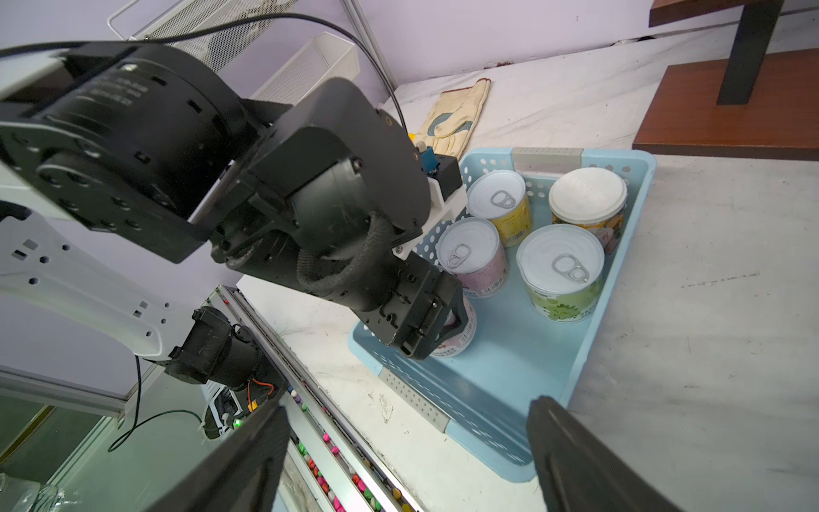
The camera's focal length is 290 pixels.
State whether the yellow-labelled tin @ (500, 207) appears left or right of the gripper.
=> right
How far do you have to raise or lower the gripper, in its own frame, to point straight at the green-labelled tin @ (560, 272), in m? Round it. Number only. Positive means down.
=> 0.05
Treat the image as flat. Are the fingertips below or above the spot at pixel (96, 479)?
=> above
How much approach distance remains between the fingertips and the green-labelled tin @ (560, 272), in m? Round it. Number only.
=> 0.17
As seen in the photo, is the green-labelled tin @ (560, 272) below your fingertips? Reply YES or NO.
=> NO
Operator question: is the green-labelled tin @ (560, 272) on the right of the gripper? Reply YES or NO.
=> YES
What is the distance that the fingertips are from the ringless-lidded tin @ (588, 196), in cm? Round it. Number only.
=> 28
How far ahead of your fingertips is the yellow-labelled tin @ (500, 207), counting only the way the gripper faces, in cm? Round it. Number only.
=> 27
